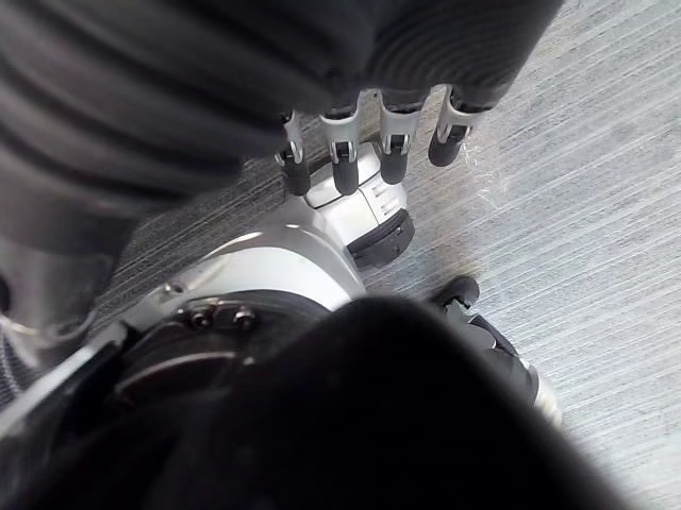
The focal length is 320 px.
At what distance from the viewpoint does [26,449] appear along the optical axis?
78 mm

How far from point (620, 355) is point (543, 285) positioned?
0.272 m

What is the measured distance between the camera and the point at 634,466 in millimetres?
823

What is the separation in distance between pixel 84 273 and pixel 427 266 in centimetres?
66.7

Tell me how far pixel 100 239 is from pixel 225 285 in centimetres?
11.2

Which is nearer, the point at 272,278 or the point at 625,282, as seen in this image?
the point at 272,278

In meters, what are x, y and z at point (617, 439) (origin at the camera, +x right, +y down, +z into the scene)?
(0.723, 0.436, 0.802)

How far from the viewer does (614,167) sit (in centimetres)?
61.4

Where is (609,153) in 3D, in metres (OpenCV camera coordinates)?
(0.526, -0.217, 0.607)

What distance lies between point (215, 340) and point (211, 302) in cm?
3.1

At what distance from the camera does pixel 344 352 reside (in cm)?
7.9

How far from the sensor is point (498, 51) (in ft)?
0.207

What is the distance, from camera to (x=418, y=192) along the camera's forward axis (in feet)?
2.097

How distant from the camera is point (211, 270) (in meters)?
0.184

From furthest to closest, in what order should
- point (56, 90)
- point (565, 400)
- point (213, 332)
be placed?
point (565, 400) > point (213, 332) > point (56, 90)

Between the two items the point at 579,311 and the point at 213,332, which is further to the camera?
the point at 579,311

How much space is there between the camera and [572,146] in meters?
0.605

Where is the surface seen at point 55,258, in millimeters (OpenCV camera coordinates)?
(-52, -2, 60)

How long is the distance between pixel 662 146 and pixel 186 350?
2.876 ft

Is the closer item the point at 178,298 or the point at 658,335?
the point at 178,298

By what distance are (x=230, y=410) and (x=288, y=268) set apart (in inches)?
5.91

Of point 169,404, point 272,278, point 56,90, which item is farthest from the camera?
point 272,278

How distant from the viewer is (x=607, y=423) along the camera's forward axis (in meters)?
0.789
